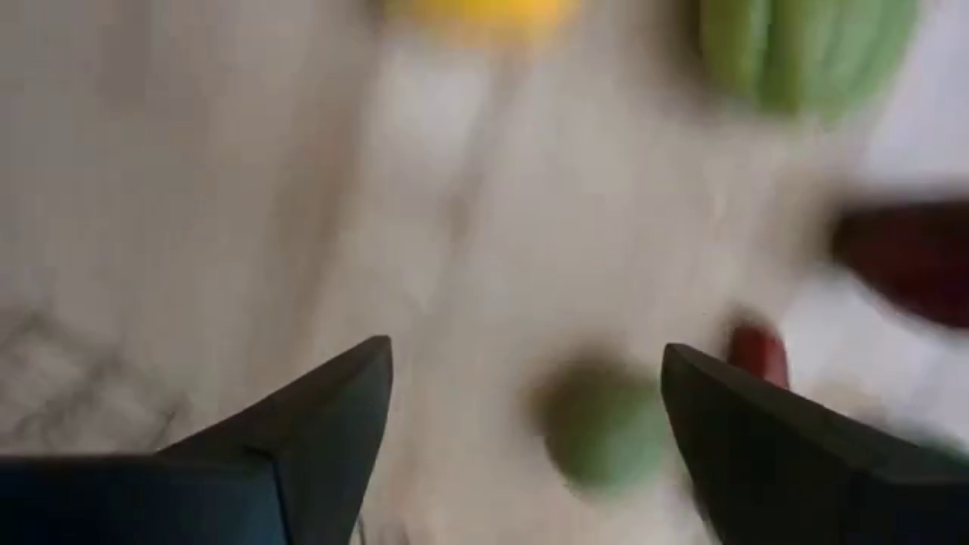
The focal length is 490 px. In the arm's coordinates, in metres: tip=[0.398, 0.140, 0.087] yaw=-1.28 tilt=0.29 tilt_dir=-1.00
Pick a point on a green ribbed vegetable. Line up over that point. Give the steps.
Green ribbed vegetable: at (803, 55)
Where the gripper would land: (453, 259)
Error right in the image ~ 0.108 m
Error up in the image ~ 0.073 m
Image right, in the arm's axes = (cos(yaw), sin(yaw)) = (cos(-1.28), sin(-1.28)) = (0.287, -0.958)
Image up, in the arm's axes = (-sin(yaw), cos(yaw)) = (0.958, 0.287)
Move = error right * image right + error up * image up = 0.108 * (0.287, -0.958) + 0.073 * (0.958, 0.287) = (0.101, -0.083) m
Target = tip + move = (0.398, 0.140) + (0.101, -0.083) = (0.499, 0.057) m
Distance to move = sqrt(0.101**2 + (-0.083)**2) = 0.131 m
Lined up before the move (within 0.02 m)? 0.131 >= 0.02, so no
